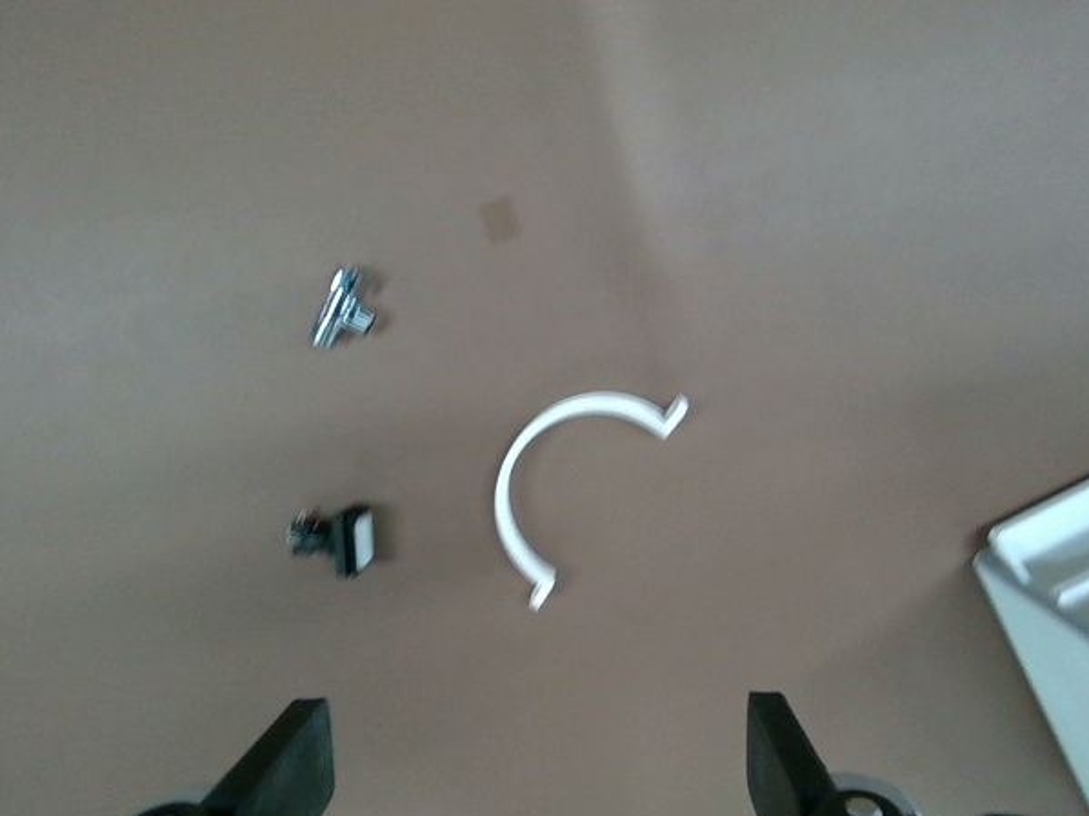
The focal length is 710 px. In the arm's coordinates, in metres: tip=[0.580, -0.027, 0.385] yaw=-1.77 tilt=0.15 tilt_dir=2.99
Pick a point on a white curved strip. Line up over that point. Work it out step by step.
White curved strip: at (608, 404)
Going straight down, the gripper lands at: (570, 405)
Gap right in the picture: about 0.029 m
Gap up in the picture: about 0.001 m
Picture right, in the arm's axes = (cos(yaw), sin(yaw)) = (cos(-1.77), sin(-1.77)) = (-0.198, -0.980)
Picture up, in the arm's axes = (-sin(yaw), cos(yaw)) = (0.980, -0.198)
Move = gap right * picture right + gap up * picture up = 0.029 * (-0.198, -0.980) + 0.001 * (0.980, -0.198) = (-0.005, -0.029) m
Target = tip + move = (0.580, -0.027) + (-0.005, -0.029) = (0.575, -0.056) m
Distance to move = sqrt((-0.005)^2 + (-0.029)^2) = 0.029 m
Lined up to begin with (within 0.02 m)? 0.029 >= 0.02, so no
